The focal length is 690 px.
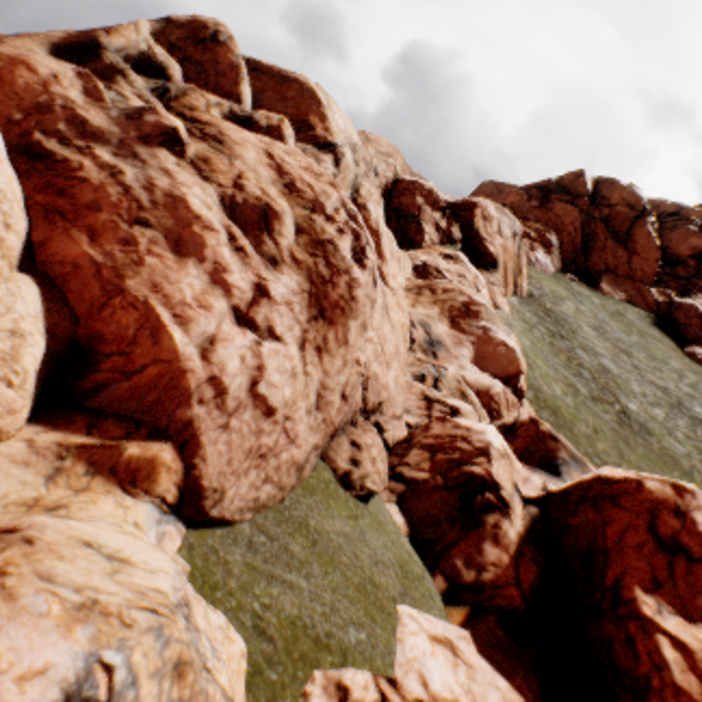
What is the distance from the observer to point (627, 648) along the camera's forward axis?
1214 centimetres

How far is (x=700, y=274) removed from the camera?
225ft

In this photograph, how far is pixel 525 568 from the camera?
13317 mm

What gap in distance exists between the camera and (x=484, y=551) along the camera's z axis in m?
13.5

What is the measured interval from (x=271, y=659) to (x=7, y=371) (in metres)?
4.80

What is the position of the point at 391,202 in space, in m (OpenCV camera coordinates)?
(2.51, -9.00, 40.71)

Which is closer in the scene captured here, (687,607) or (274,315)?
(274,315)

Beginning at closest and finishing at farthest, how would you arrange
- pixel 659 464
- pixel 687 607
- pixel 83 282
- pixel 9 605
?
pixel 9 605, pixel 83 282, pixel 687 607, pixel 659 464

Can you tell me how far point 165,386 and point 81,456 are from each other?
138cm

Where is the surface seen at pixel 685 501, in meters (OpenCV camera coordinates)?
(6.70, 2.95, 13.65)

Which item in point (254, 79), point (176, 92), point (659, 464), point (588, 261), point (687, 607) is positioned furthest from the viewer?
point (588, 261)

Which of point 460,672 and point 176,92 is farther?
point 176,92

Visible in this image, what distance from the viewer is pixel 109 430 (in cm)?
975

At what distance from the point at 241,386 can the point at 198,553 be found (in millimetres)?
2329

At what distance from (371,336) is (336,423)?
4250 millimetres

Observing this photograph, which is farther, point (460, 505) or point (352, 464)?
point (460, 505)

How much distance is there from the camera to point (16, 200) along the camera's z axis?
10387 mm

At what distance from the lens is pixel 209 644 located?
620 centimetres

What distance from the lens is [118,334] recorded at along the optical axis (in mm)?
10350

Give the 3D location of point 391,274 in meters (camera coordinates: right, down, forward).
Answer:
(1.25, -2.34, 20.35)

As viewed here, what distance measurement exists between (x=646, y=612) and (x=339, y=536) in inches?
222

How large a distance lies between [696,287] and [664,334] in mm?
14421

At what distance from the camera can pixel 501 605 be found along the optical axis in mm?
12547
